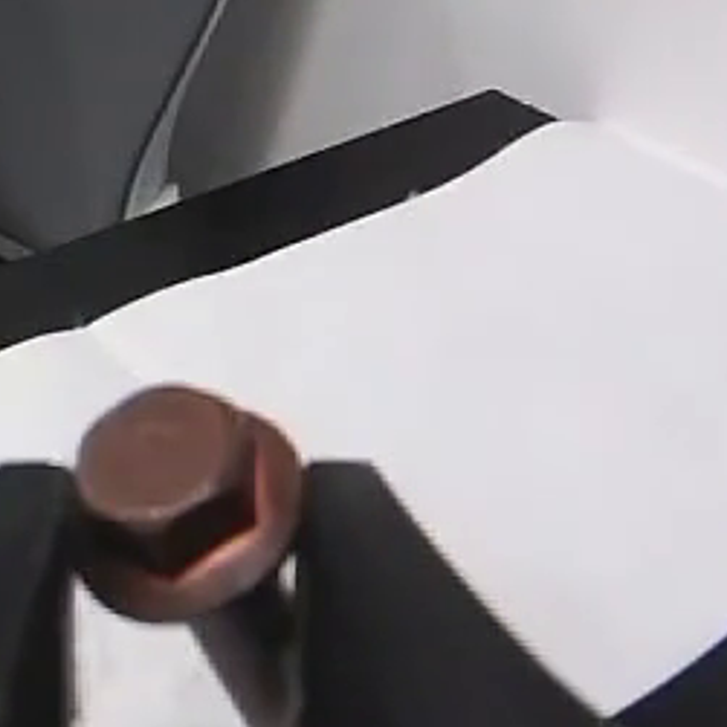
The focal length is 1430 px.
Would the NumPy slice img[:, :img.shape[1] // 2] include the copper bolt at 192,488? yes
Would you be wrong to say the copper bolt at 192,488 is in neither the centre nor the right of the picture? no
